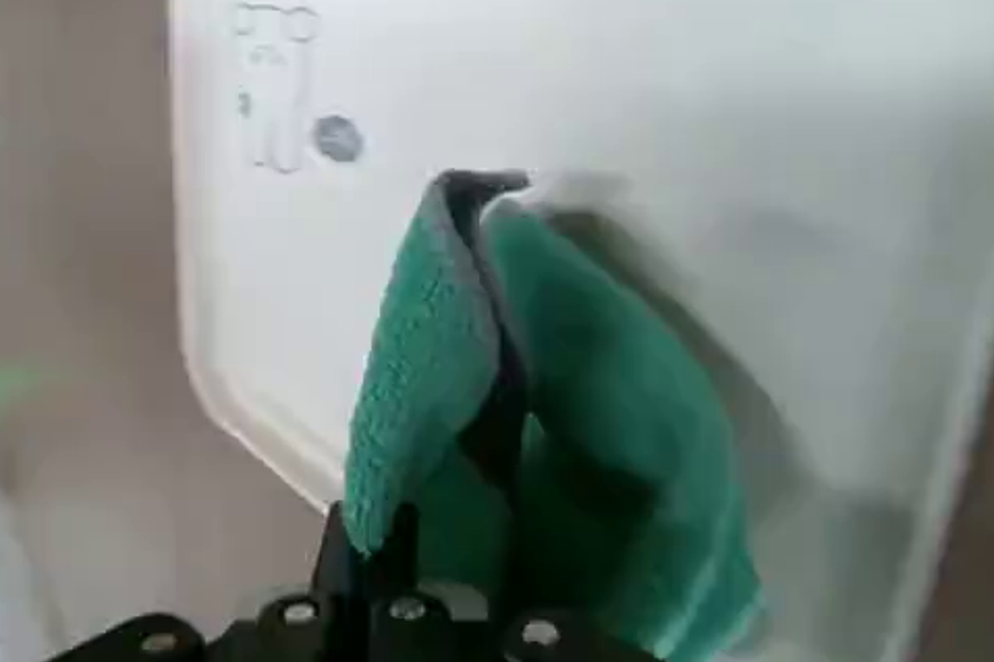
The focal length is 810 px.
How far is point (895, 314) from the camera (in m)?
0.151
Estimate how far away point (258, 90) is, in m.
0.319
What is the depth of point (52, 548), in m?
0.697
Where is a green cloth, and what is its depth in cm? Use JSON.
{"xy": [621, 521], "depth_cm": 16.7}
